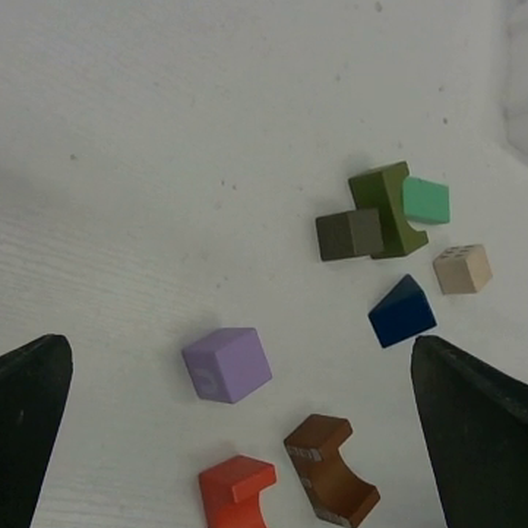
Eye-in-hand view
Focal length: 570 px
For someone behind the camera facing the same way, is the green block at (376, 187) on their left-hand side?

no

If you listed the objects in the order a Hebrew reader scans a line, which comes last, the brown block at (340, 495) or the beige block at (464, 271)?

the brown block

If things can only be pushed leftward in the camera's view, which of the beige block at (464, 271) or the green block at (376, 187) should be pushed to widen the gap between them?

the green block

